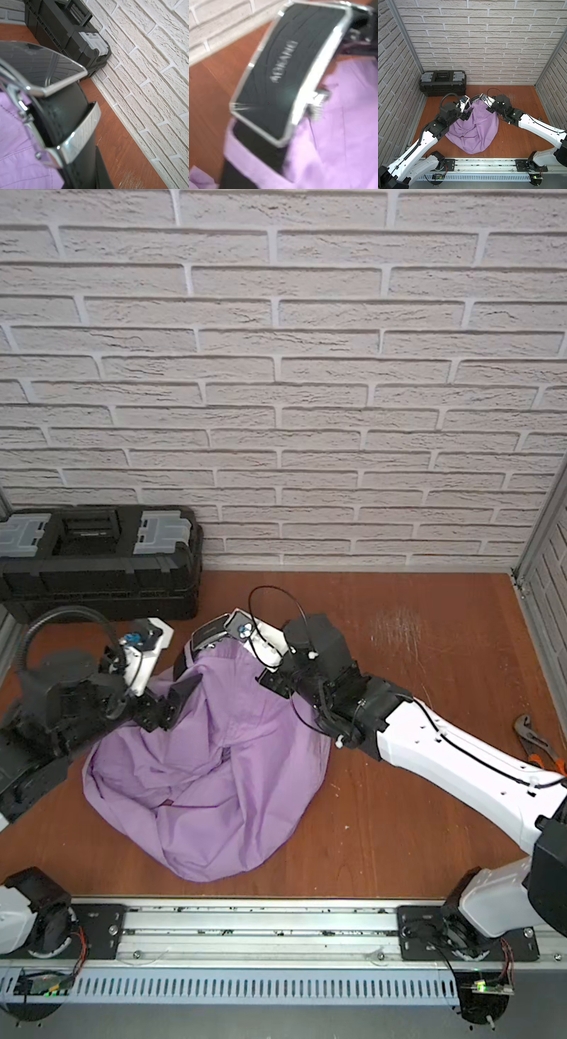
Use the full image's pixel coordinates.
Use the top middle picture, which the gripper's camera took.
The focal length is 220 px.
Of the pair the belt at pixel (284,71) and the surface at (223,18), the one farther out is the surface at (223,18).
Going straight from the belt at pixel (284,71) to the surface at (203,24) covers 53.5 cm.
Along the camera's viewing axis, the surface at (213,52) is 58.7 cm out.
From the camera's viewpoint, the closer of the surface at (259,56) and the surface at (238,32) is the surface at (259,56).
Of the pair the surface at (253,26) and the surface at (314,73), the one farther out is the surface at (253,26).
The distance from the surface at (238,32) to the surface at (259,56) is 55.4 cm.
The surface at (203,24) sits 57.9 cm from the camera.
